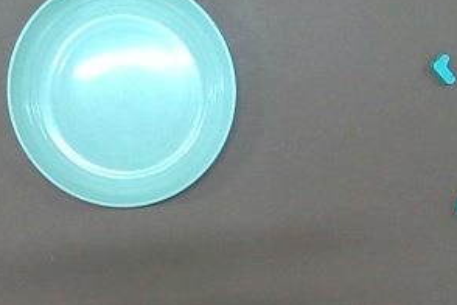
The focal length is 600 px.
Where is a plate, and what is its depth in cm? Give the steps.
Location: (122, 86)
Endpoints: (8, 90), (235, 90)
Size in pixels = 235 - 8 = 227 px
True size ≈ 19.7 cm
Distance = focal length · true size / size in pixels = 600 · 19.7 / 227 = 52.1 cm
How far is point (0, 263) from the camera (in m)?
0.57
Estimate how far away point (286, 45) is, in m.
0.54
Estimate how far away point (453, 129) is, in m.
0.55
